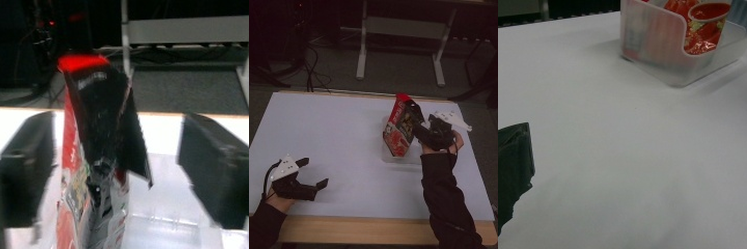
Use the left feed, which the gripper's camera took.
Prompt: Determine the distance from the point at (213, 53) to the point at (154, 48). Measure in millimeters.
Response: About 475 millimeters.

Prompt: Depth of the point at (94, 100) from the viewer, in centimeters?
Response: Around 9.6 centimeters.

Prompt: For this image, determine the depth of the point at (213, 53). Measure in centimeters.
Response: Maybe 209.5 centimeters.

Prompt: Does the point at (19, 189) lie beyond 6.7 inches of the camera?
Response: no

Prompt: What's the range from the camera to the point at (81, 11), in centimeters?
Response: 199.4 centimeters from the camera.

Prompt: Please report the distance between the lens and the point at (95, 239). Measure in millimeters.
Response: Around 97 millimeters.

